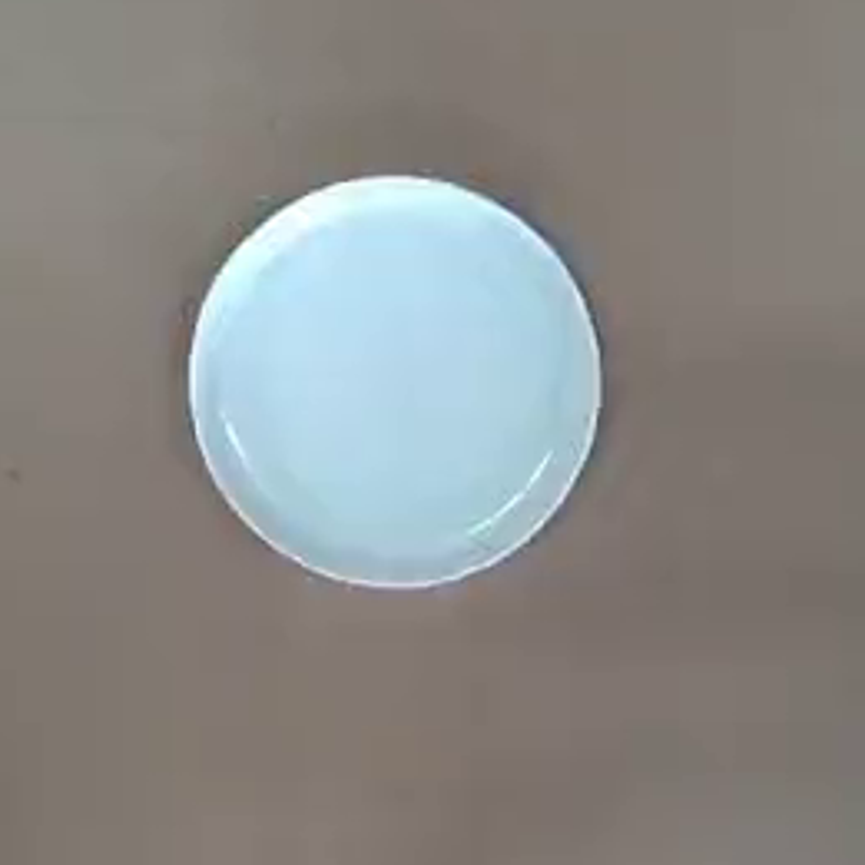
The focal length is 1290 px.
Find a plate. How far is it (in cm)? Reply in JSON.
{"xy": [396, 349], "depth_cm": 58.2}
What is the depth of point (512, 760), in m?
0.650
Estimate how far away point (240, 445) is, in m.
0.594
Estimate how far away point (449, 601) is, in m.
0.626
